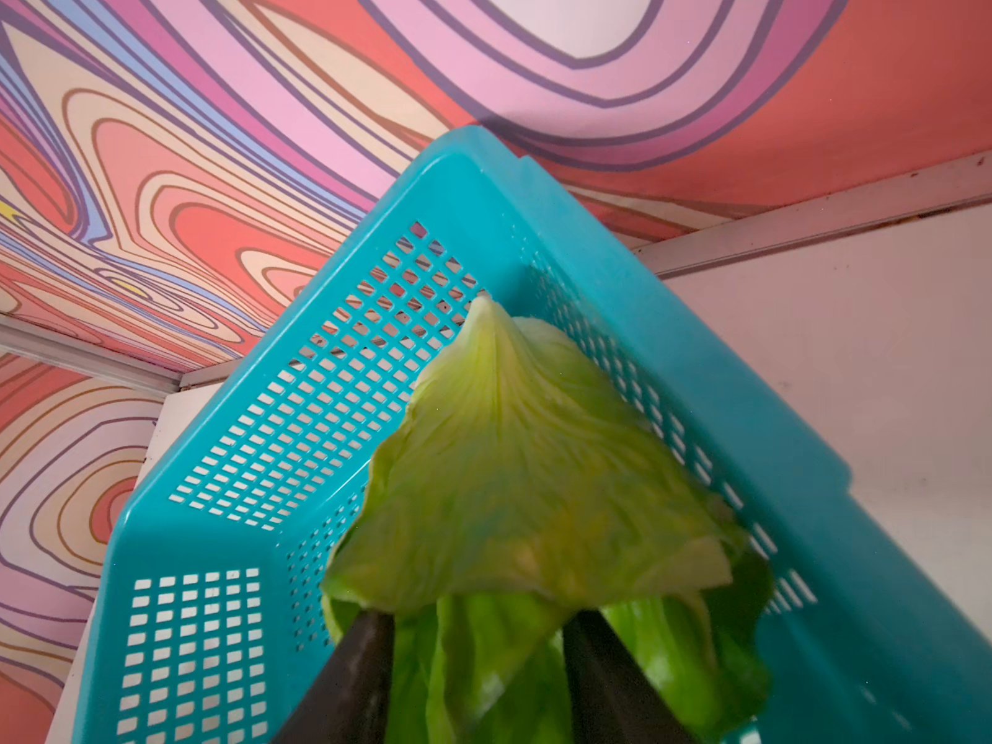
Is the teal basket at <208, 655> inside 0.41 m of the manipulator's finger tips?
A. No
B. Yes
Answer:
B.
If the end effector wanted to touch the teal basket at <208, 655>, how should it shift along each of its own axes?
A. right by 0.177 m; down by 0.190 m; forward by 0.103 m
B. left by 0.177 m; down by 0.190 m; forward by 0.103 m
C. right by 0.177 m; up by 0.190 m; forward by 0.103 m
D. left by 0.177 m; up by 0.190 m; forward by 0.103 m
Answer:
B.
